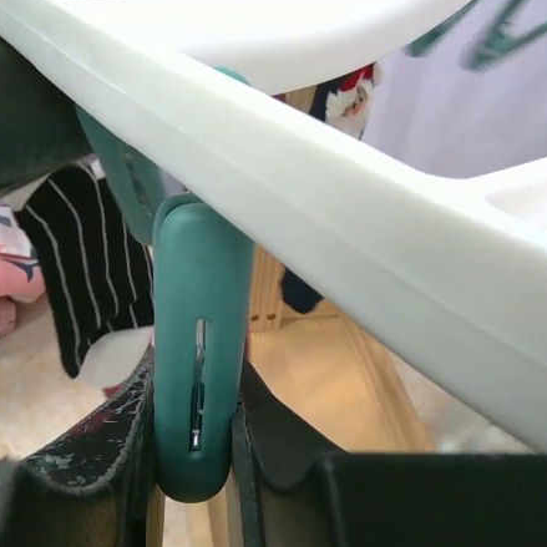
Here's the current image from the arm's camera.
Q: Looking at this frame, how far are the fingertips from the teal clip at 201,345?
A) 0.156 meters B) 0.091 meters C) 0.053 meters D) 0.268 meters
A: C) 0.053 meters
